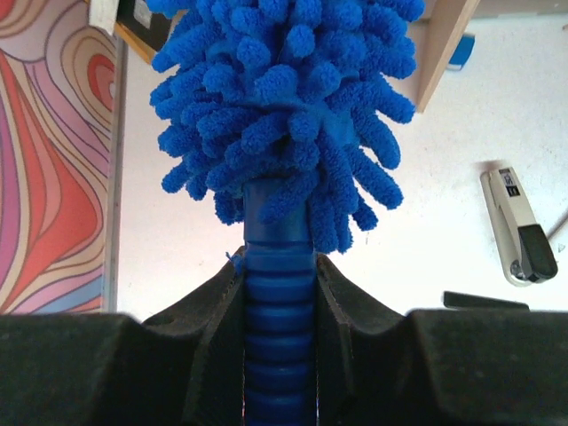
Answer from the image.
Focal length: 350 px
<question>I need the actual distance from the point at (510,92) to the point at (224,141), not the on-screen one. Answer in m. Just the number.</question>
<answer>0.538</answer>
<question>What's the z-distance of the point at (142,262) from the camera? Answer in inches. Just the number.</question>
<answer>20.9</answer>
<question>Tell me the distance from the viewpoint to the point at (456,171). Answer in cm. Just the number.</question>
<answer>48.3</answer>
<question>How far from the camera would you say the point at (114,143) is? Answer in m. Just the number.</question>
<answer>0.629</answer>
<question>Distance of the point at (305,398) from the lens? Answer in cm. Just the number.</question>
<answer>10.6</answer>
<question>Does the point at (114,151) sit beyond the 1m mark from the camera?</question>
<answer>No</answer>
